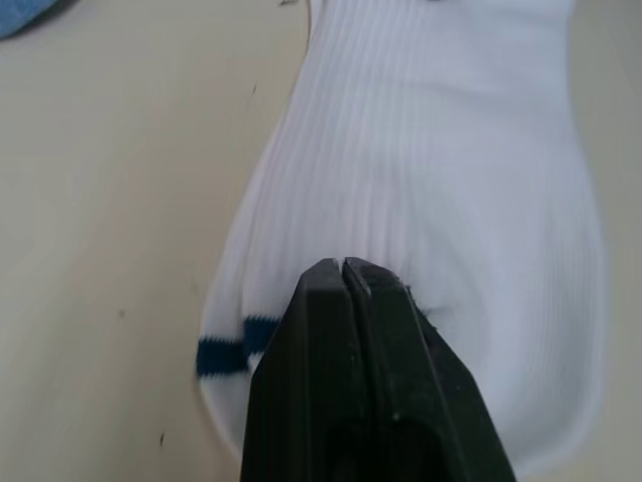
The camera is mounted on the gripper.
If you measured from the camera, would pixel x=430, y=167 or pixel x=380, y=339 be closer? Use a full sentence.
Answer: Measured from the camera, the closer of pixel x=430, y=167 and pixel x=380, y=339 is pixel x=380, y=339.
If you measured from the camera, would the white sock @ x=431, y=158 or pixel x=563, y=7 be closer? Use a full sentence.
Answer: Measured from the camera, the closer of the white sock @ x=431, y=158 and pixel x=563, y=7 is the white sock @ x=431, y=158.
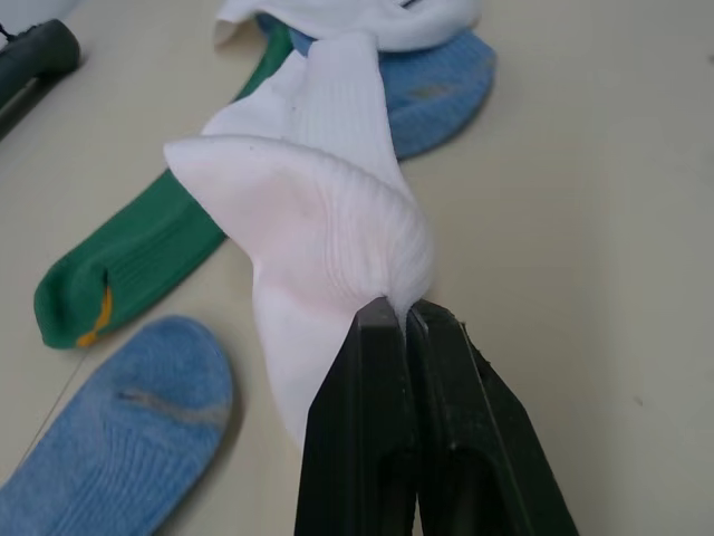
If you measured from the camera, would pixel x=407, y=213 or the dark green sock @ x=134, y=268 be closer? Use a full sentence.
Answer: Measured from the camera, the closer of pixel x=407, y=213 and the dark green sock @ x=134, y=268 is pixel x=407, y=213.
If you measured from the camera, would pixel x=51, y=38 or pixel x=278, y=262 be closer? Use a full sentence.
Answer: Measured from the camera, the closer of pixel x=51, y=38 and pixel x=278, y=262 is pixel x=278, y=262.
